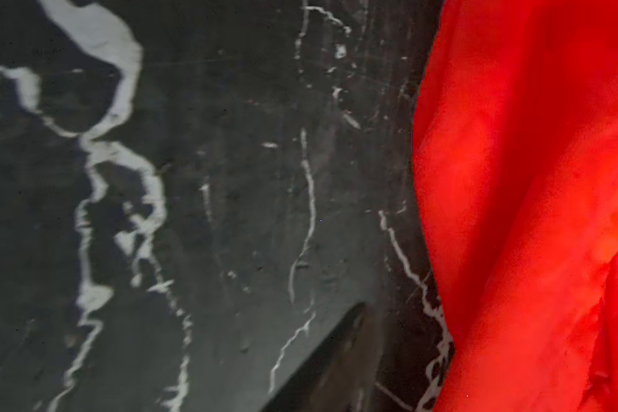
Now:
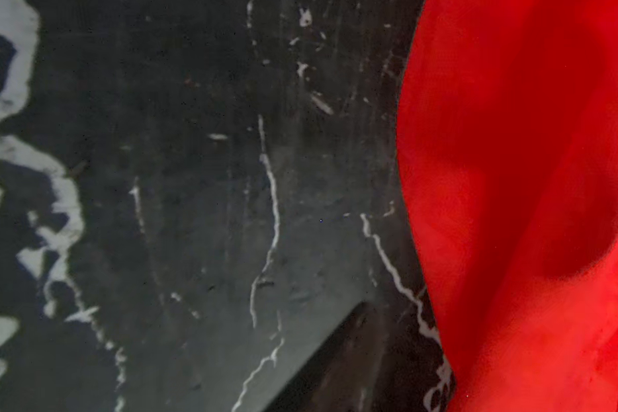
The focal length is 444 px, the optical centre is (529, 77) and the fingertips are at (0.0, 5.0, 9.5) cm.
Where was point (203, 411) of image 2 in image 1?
[248, 370]
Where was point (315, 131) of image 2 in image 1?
[345, 142]
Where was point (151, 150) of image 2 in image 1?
[219, 155]
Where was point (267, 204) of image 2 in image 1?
[306, 201]
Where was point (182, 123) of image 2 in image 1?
[243, 134]
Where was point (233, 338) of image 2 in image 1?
[275, 311]
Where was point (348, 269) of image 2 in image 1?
[368, 256]
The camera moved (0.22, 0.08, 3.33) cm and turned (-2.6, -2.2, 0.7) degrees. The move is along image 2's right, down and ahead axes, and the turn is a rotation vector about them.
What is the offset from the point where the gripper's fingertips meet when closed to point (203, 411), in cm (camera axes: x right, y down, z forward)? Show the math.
Same point in image 1: (248, 370)
Lens distortion: small
Corrected for the turn = (248, 370) rotated by (2.6, 2.2, -0.7) degrees = (282, 339)
Disparity in x = 282 - 203 = 79 px
Pixels from centre = 282 - 529 = -247 px
Depth = (focal length * move right - pixels from centre * move ahead) / disparity = (444 * 0.22 - (-247) * 3.33) / 79 = (97.68 - (-822.51)) / 79 = 920.19 / 79 = 11.6 cm
Right of the camera: about -8.5 cm
Down from the camera: about 8.2 cm
From the fingertips = (right, down, depth) - fingertips = (-8.5, 8.2, 11.6) - (0.0, 5.0, 9.5) = (-8.5, 3.2, 2.1) cm
Between the fingers? no
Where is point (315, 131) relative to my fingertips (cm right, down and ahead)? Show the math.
Same point in image 1: (345, 142)
Lens distortion: small
Corrected for the turn = (345, 142) rotated by (2.6, 2.2, -0.7) degrees = (366, 123)
Disparity in x = 366 - 315 = 51 px
Pixels from centre = 366 - 529 = -163 px
Depth = (focal length * move right - pixels from centre * move ahead) / disparity = (444 * 0.22 - (-163) * 3.33) / 51 = (97.68 - (-542.79)) / 51 = 640.47 / 51 = 12.6 cm
Right of the camera = (x - centre x) * depth / focal length = (315 - 529) * 12.6 / 444 = -6.1 cm
Down from the camera = (y - centre y) * depth / focal length = (131 - 77) * 12.6 / 444 = 1.5 cm
From the fingertips = (right, down, depth) - fingertips = (-6.1, 1.5, 12.6) - (0.0, 5.0, 9.5) = (-6.1, -3.5, 3.1) cm
Between the fingers? no
